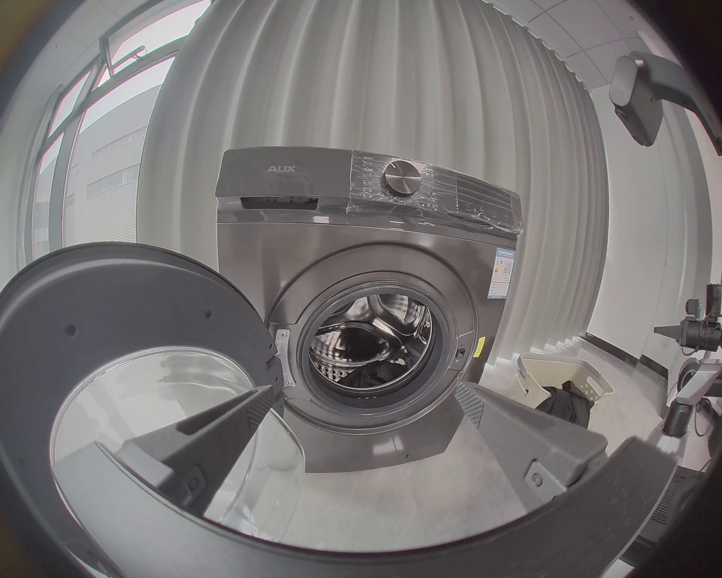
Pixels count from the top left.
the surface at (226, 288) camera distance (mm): 191
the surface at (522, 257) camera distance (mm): 864
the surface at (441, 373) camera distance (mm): 417
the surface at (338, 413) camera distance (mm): 402
